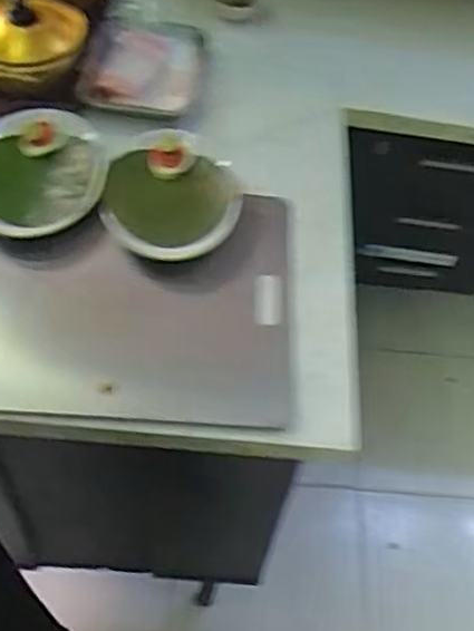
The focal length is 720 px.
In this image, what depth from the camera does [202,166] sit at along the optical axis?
42.67 inches

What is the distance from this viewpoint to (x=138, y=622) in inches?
54.05

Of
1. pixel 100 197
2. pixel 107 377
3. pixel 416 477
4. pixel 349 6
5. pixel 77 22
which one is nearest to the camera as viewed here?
pixel 107 377

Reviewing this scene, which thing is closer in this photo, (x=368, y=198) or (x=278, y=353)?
(x=278, y=353)

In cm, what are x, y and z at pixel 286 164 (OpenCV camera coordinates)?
(7.5, -23.1, 109.7)

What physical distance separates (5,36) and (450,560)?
133.0 cm

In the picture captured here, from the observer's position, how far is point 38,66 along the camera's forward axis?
1.128 m

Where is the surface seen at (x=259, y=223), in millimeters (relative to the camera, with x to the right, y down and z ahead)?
(34, -139, 1088)

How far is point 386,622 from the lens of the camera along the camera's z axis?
1490 millimetres

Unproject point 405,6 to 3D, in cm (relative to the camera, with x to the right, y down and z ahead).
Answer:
(33.4, -61.3, 141.7)

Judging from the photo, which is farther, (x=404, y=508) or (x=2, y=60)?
(x=404, y=508)

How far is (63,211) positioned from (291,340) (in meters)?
0.359

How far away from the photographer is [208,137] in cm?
112.0

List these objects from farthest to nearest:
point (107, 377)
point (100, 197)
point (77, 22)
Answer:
point (77, 22)
point (100, 197)
point (107, 377)

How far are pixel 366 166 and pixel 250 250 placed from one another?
43.0 cm

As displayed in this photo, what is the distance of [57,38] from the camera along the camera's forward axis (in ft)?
3.746

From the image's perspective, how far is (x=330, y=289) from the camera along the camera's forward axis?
100.5cm

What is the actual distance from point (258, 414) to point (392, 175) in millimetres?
734

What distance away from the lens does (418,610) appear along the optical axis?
58.65 inches

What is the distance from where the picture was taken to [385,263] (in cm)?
162.1

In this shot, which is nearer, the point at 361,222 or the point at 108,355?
the point at 108,355

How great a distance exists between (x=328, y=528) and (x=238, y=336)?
81.1 centimetres

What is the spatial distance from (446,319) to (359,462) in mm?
471
